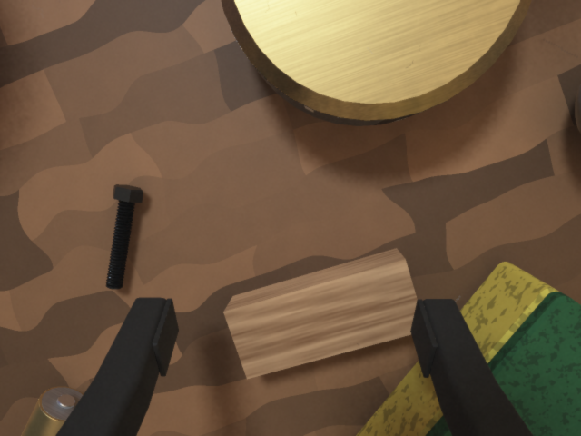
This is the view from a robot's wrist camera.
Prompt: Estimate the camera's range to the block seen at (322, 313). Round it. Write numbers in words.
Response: fourteen centimetres

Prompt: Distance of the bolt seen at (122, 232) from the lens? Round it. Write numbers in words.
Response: sixteen centimetres

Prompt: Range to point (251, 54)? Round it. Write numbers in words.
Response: twelve centimetres

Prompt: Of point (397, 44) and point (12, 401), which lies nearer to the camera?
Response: point (397, 44)

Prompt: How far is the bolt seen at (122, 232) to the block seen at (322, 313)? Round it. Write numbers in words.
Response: eight centimetres

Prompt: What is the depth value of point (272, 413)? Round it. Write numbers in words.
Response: seventeen centimetres

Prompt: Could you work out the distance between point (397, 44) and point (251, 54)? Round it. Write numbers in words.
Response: four centimetres

